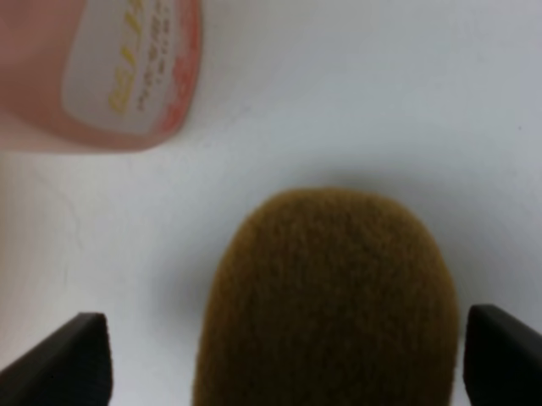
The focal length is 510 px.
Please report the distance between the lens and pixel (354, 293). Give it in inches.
4 inches, roughly.
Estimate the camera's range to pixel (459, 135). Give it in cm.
About 14 centimeters.
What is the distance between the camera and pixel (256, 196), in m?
It's about 0.15 meters away.
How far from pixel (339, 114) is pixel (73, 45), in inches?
Close to 3 inches.
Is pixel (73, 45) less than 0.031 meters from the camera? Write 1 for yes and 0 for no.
0
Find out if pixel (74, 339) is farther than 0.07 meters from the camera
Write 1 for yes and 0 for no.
1
